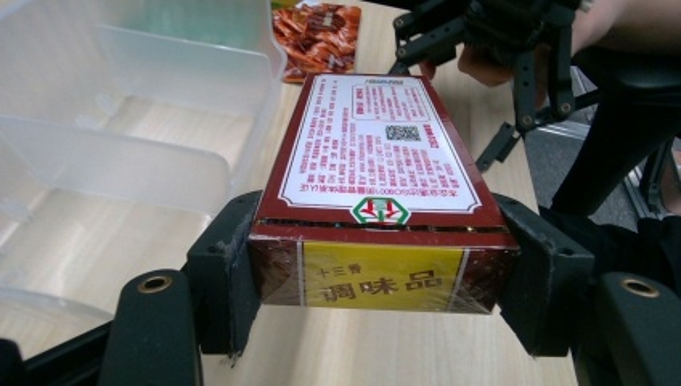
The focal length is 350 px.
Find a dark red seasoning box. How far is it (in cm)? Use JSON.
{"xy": [379, 235], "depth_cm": 7.5}
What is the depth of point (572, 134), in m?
1.39
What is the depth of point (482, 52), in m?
0.28
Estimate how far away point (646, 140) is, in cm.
38.8
